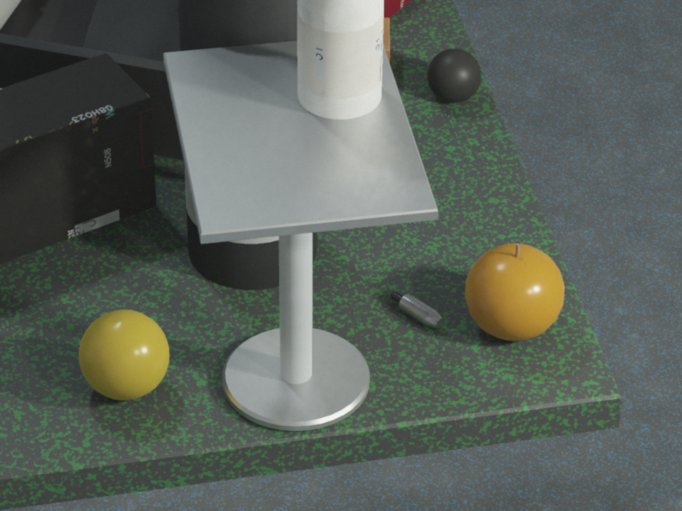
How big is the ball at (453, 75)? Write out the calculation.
Physical size ≈ 3.9 cm
Edge pixels: (445, 101), (462, 50)
Size in pixels = √((462 - 445)² + (101 - 50)²) = 54 px
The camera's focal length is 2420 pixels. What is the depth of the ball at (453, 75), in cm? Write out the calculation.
Distance from the camera = focal length · physical size / size in pixels = 2420 · 3.9 / 54 = 174.8 cm
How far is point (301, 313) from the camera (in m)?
1.49
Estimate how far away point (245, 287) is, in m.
1.61
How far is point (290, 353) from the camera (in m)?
1.51
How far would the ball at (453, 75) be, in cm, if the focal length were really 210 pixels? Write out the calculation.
Distance from the camera = focal length · physical size / size in pixels = 210 · 3.9 / 54 = 15.2 cm
